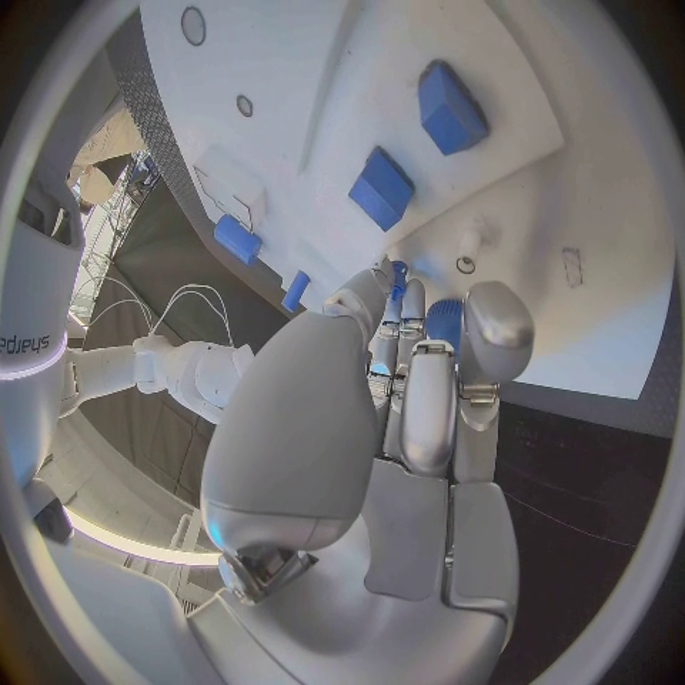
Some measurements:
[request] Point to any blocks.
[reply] [384, 190]
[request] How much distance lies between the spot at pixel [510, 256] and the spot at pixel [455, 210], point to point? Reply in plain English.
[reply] Somewhere around 34 millimeters.
